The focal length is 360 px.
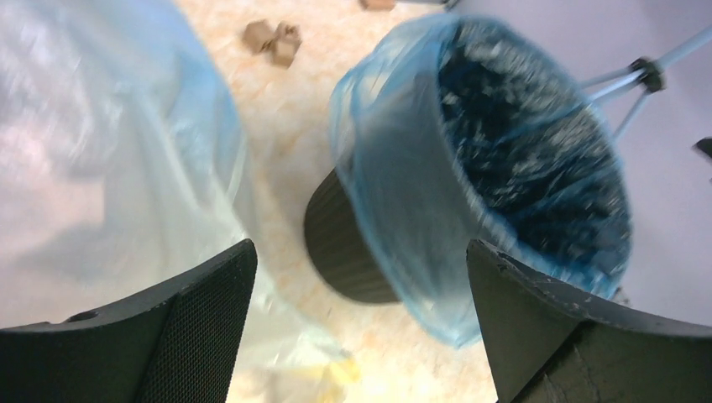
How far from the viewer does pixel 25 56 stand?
17.4cm

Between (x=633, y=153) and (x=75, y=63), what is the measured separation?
0.854 m

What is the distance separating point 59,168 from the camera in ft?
0.617

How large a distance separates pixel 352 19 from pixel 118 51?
0.516 metres

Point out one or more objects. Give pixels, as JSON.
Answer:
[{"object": "clear bag", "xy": [92, 126]}]

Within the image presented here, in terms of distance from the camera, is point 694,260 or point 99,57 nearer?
point 99,57

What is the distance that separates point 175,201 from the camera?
22.8 centimetres

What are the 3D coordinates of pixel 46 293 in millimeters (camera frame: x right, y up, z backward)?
(-179, -52, -203)

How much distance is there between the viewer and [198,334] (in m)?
0.097

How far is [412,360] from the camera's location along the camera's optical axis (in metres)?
0.470

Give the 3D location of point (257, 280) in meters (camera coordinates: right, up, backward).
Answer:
(-0.082, -0.062, -0.284)

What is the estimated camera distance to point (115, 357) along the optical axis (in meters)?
0.065

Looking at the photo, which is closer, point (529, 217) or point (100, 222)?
point (100, 222)

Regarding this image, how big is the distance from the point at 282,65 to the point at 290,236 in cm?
25.5

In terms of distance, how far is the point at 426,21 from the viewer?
0.287 metres

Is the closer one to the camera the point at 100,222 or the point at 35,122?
the point at 35,122

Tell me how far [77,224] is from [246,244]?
13.0 cm

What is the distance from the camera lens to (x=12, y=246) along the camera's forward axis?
186 mm
